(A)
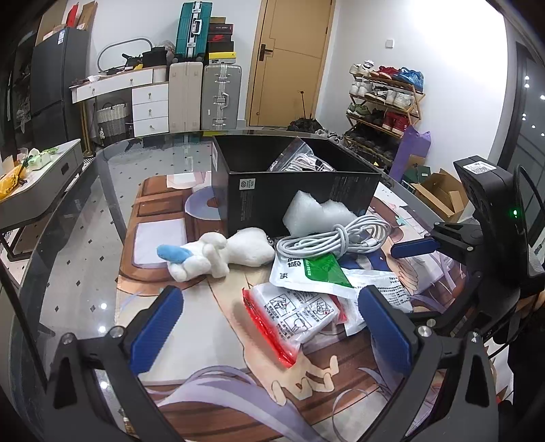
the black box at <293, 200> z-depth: 8 inches
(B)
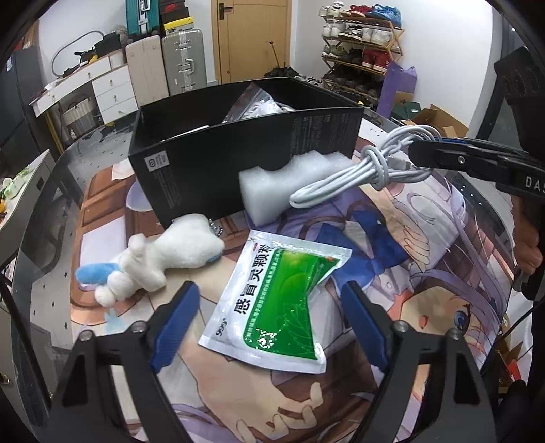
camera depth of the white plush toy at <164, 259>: 5 inches
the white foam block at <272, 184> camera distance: 5 inches
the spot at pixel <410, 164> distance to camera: 5 inches
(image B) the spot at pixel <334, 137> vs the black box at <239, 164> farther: The spot at pixel <334, 137>
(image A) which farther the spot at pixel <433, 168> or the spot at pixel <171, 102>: The spot at pixel <171, 102>
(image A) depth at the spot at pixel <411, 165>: 49 inches
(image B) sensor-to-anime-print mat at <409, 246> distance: 6 inches
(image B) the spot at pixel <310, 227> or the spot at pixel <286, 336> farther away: The spot at pixel <310, 227>
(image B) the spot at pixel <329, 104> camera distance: 7 inches
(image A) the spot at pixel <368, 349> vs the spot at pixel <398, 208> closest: The spot at pixel <368, 349>
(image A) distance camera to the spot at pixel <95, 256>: 25 inches
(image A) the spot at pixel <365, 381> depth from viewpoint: 4 inches
